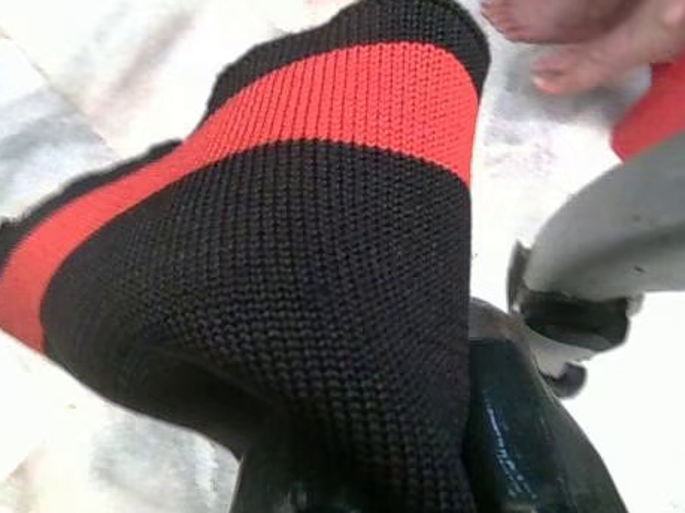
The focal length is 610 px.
Looking through the camera, the red collar located at x=309, y=121 is about 6.6 cm away.
From the lens, point x=120, y=212 is about 7.5 cm away.
Between point x=420, y=96 and point x=96, y=54, the object deeper in the scene is point x=96, y=54.
